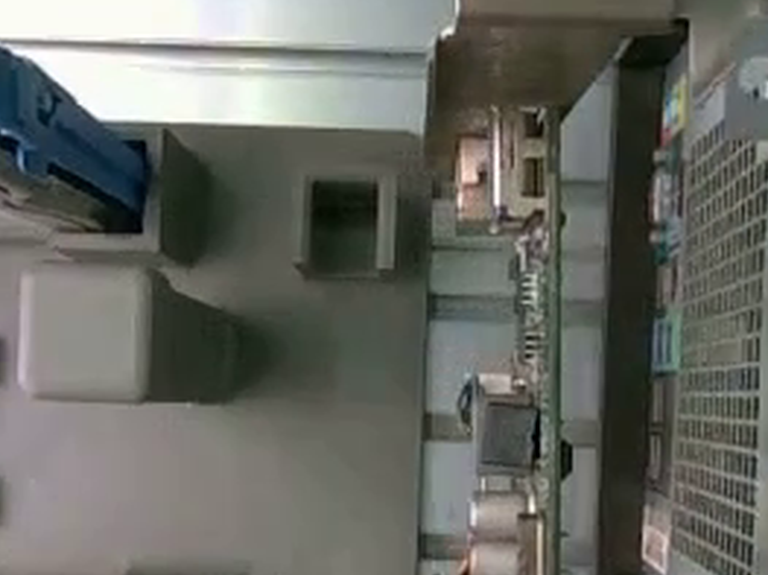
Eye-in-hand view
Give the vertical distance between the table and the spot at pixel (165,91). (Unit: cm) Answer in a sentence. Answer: The spot at pixel (165,91) is 0.0 centimeters above the table.
